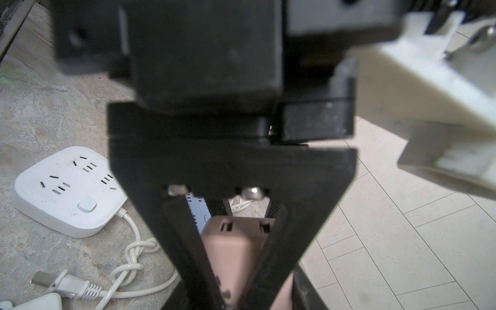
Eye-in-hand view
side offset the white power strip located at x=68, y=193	left: 202 millimetres
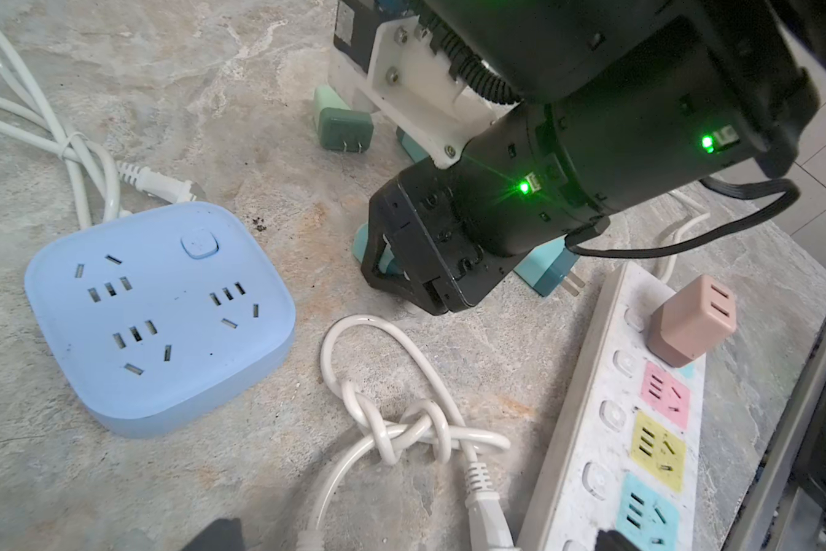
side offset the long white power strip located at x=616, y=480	right: 109 millimetres
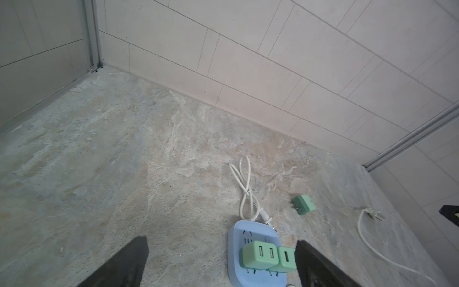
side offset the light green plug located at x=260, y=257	right: 56 millimetres
